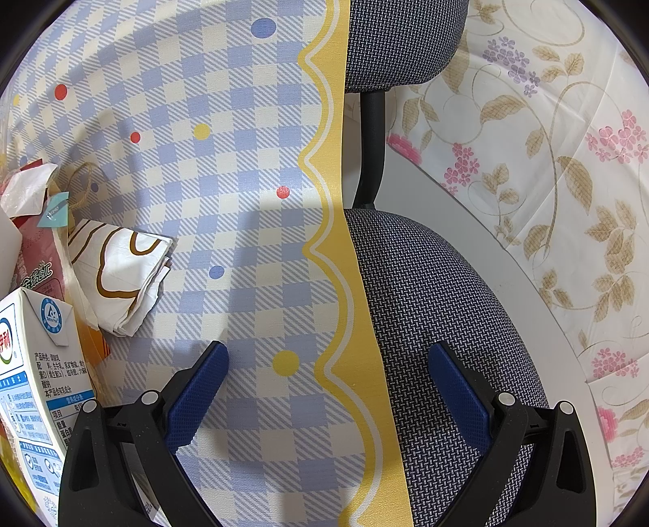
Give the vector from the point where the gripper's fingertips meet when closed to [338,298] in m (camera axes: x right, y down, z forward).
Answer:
(0.005, -0.025, 0.003)

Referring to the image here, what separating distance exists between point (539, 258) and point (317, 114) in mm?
267

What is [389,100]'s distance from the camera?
0.301m

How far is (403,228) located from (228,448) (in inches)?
6.65

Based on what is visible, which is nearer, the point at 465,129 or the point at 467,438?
the point at 467,438

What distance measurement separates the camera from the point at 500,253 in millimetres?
246

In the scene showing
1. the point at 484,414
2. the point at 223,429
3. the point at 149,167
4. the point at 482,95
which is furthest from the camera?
the point at 482,95

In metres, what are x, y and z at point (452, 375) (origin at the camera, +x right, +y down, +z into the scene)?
(0.051, 0.040, 0.087)

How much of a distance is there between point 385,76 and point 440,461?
0.743ft

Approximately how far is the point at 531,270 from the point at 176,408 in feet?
1.086

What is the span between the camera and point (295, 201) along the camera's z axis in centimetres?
17.4

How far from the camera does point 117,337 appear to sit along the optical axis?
0.105 m

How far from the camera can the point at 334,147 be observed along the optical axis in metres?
0.162

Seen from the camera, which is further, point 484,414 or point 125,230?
point 125,230

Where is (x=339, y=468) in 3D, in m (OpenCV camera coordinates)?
(0.005, 0.080, 0.082)

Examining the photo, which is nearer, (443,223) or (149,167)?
(149,167)

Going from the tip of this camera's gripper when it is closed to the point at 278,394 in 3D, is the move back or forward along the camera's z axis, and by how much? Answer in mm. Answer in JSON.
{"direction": "back", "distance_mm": 27}

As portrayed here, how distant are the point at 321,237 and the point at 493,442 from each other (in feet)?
0.468

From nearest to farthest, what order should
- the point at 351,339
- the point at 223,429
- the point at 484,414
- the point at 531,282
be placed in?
1. the point at 484,414
2. the point at 223,429
3. the point at 351,339
4. the point at 531,282

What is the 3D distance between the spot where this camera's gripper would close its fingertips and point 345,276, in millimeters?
40

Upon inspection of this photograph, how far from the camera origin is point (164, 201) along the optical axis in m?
0.160

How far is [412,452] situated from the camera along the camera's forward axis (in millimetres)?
86

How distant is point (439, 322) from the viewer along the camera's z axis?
12.5 centimetres

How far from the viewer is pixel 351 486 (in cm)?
7.7

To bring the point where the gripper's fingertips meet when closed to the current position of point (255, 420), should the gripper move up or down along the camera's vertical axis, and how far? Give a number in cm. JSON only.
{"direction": "down", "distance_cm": 2.7}

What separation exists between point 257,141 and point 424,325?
157 mm

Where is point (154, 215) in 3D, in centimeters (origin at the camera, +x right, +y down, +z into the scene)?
(-13.7, -4.9, 16.0)
